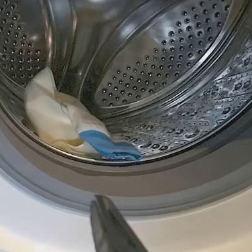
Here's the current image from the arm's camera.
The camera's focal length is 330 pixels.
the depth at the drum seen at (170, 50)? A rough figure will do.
About 64 cm.
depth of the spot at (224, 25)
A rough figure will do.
About 64 cm.
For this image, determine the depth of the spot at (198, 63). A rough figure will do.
About 66 cm.
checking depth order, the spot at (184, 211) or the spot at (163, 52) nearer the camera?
The spot at (184, 211).
